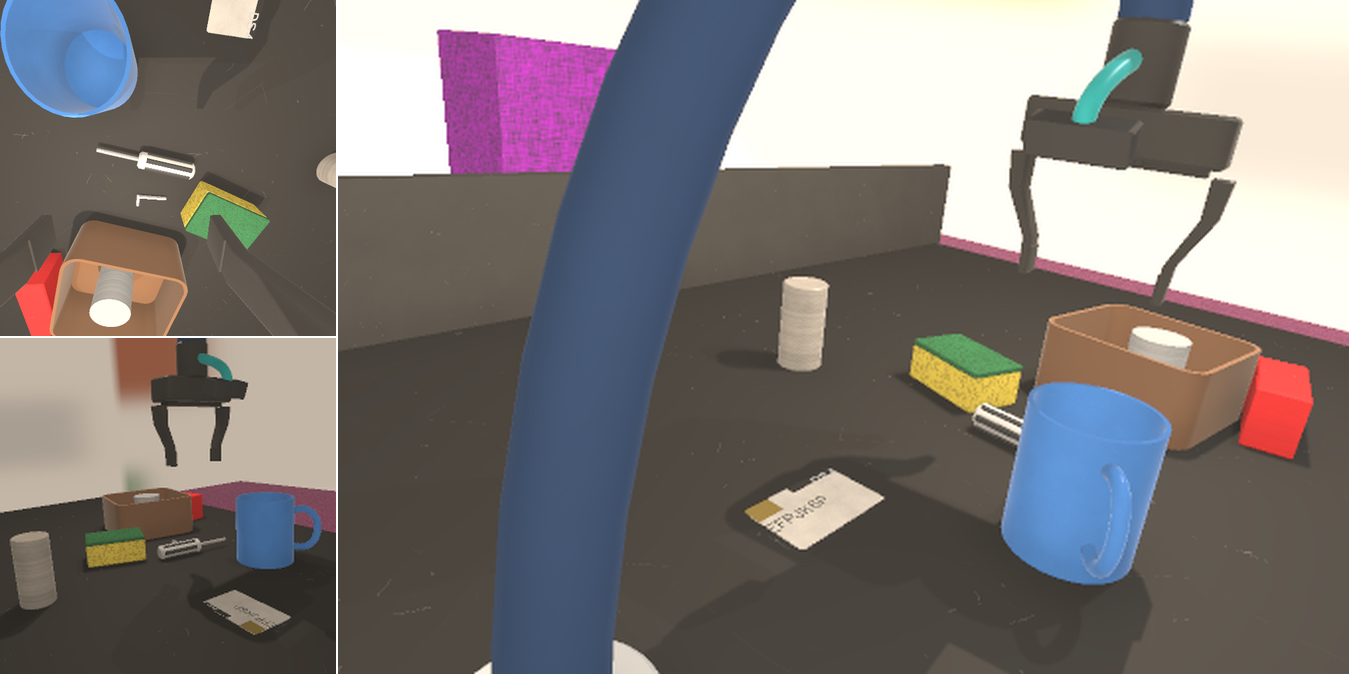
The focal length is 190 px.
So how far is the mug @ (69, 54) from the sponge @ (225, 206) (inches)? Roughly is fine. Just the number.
10
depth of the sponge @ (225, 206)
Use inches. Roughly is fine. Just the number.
9
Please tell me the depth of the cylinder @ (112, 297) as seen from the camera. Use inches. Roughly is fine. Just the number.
9
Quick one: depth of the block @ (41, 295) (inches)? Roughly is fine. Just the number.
9
